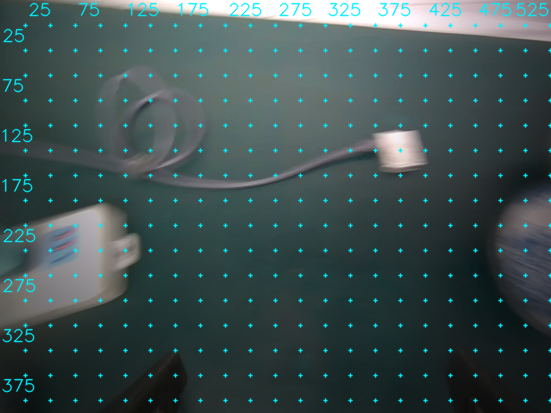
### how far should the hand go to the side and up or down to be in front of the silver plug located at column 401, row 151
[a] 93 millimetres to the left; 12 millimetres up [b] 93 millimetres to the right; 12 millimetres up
[b] 93 millimetres to the right; 12 millimetres up

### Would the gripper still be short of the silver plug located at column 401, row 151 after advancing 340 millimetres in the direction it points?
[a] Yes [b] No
[b] No

